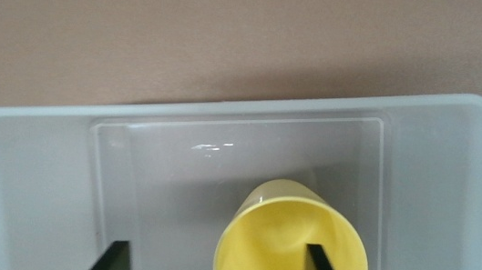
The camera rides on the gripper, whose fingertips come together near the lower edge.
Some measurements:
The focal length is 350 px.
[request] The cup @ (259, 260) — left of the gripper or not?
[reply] No.
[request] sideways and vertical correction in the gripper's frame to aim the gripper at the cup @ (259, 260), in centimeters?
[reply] Right 2.3 cm / down 2.8 cm.
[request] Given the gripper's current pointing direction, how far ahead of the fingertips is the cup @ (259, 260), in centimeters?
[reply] Around 6.9 cm.
